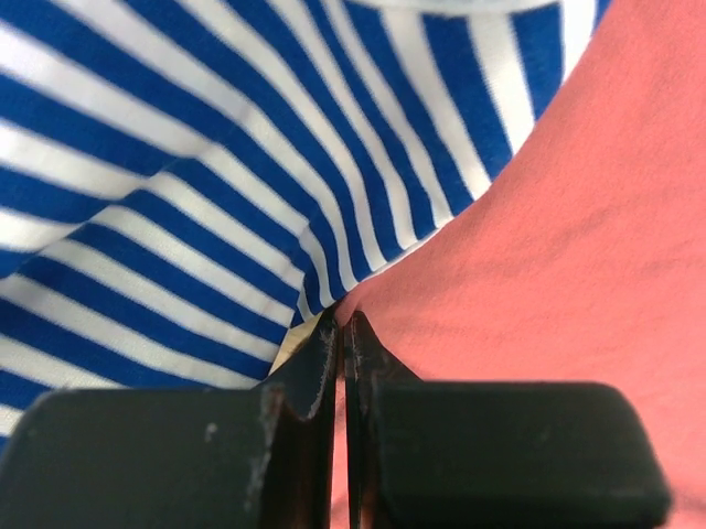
Where along the depth axis is the point at column 152, row 135, counting from the camera? (in centimeters) Answer in a sentence. From where the picture was taken, the point at column 152, row 135 is about 6.0 cm away.
How far off is the point at column 373, row 225 from whoever took this picture? (in centimeters) Answer in a sentence. In camera coordinates, the point at column 373, row 225 has a depth of 10.9 cm.
Camera-to-point at column 643, row 144 range? (in centimeters) Answer in a sentence. Seen from the camera, the point at column 643, row 144 lies at a depth of 14.7 cm.
I'd like the distance from the camera to the point at column 523, row 457. (in centimeters) Answer in a sentence. The range from the camera to the point at column 523, row 457 is 3.1 cm.
Which has the larger depth value, the point at column 587, row 248 or the point at column 562, row 116? Answer in a sentence. Of the point at column 587, row 248 and the point at column 562, row 116, the more remote from the camera is the point at column 587, row 248.
What's the camera's distance to the point at column 574, row 123? (in centimeters) Answer in a sentence. The camera sees the point at column 574, row 123 at a depth of 14.0 cm.
The point at column 373, row 225 and the point at column 152, row 135: distance? (in centimeters) Answer in a sentence. A string stretched from the point at column 373, row 225 to the point at column 152, row 135 would measure 6.0 cm.
